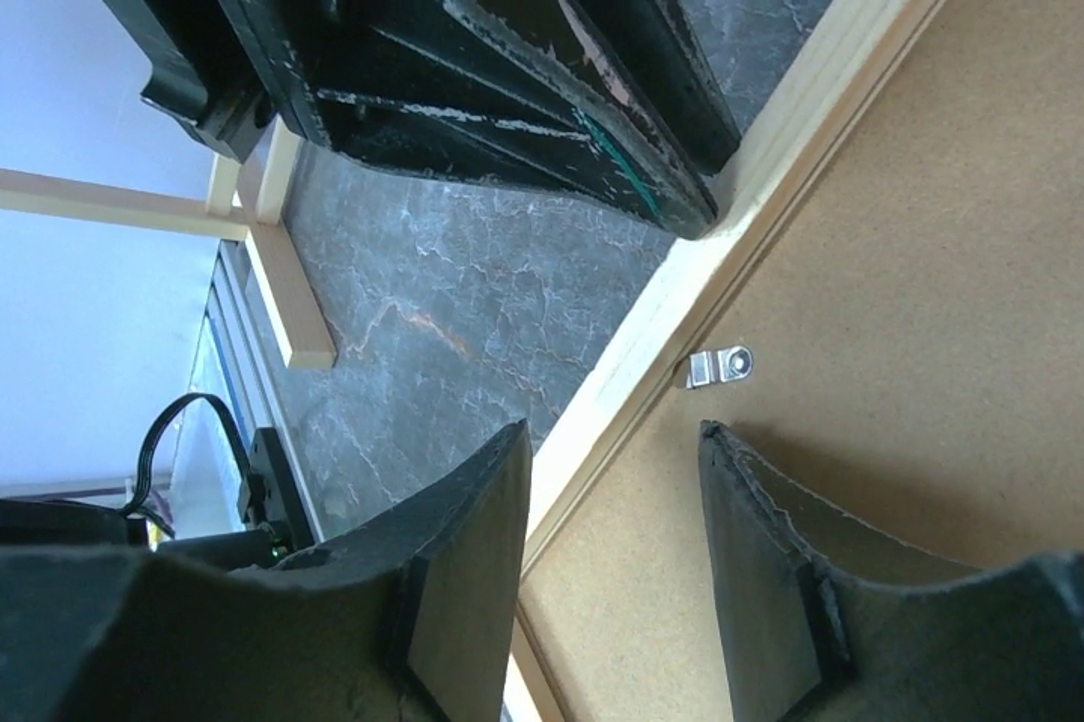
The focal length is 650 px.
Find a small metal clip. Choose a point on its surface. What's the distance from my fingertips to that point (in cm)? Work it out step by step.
Where the fingertips would meet: at (614, 436), depth ~ 15.0 cm
Small metal clip: at (720, 367), depth ~ 15.4 cm
Ahead = object depth - fingertip depth = 15.4 - 15.0 = 0.4 cm
Right of the fingertips ~ 2.5 cm
Down from the fingertips ~ -1.6 cm
Straight-line distance = sqrt(ahead**2 + right**2 + down**2) = sqrt(0.4**2 + 2.5**2 + (-1.6)**2) = 3.0 cm
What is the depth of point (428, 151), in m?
0.136
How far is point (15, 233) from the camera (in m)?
0.470
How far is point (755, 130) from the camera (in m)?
0.137
